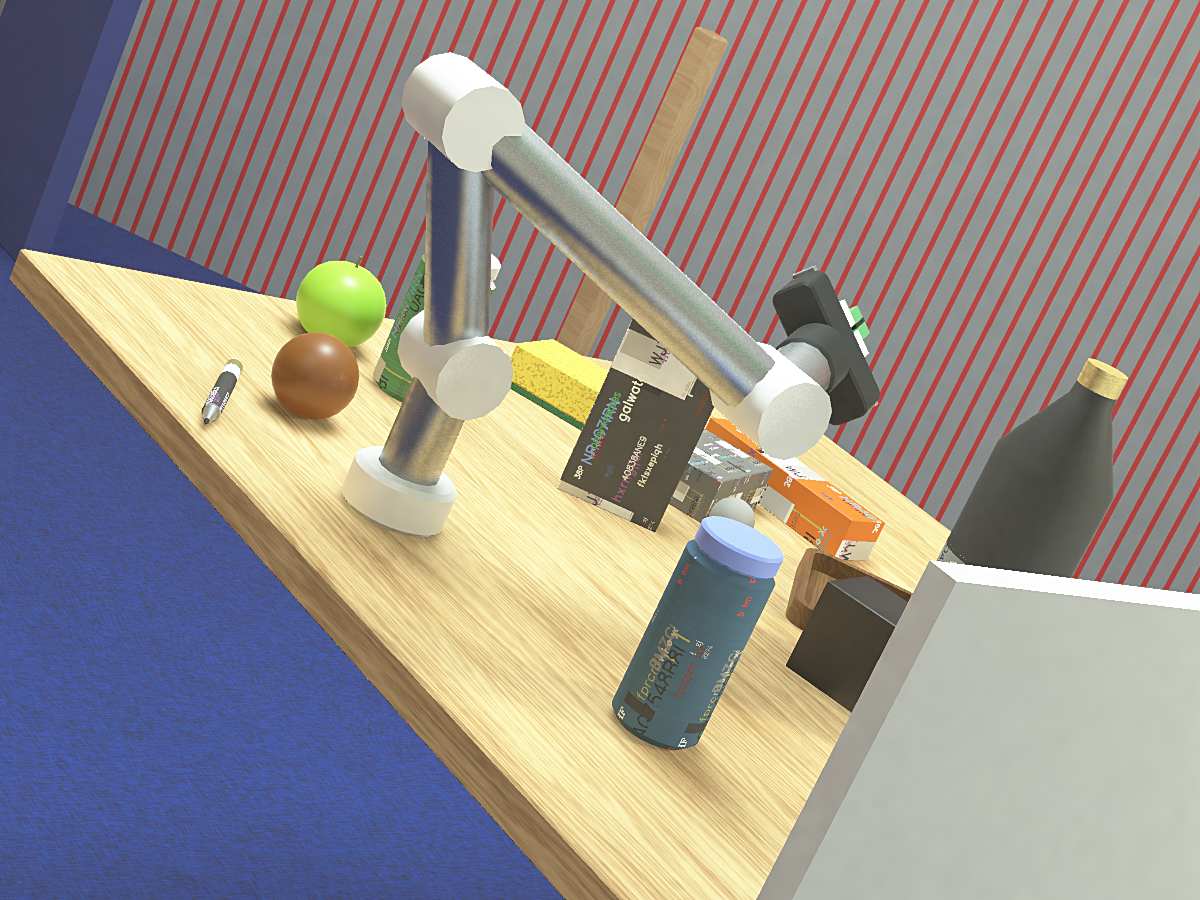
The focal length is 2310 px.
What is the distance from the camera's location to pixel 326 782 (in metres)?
2.81

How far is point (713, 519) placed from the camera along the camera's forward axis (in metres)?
1.47

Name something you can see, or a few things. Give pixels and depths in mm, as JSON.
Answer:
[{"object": "jar", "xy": [697, 633], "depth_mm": 1453}]

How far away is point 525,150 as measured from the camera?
1.53 metres

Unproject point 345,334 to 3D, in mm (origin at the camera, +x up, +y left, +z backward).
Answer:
(97, 213, -1937)

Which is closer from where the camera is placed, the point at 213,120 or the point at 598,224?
the point at 598,224

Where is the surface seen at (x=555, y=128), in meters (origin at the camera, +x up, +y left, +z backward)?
(0.605, 0.084, -4.355)

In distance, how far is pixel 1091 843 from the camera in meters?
1.32

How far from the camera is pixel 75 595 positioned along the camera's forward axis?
2.99 meters

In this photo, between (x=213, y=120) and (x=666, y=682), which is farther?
(x=213, y=120)

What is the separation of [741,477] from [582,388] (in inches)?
6.70

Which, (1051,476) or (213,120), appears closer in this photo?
(1051,476)

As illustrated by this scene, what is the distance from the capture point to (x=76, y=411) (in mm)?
3564

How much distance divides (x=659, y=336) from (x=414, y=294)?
14.36 inches

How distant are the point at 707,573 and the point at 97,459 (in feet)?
7.03

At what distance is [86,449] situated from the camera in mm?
3444

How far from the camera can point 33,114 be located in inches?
160.95

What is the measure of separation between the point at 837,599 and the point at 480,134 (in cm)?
44.0
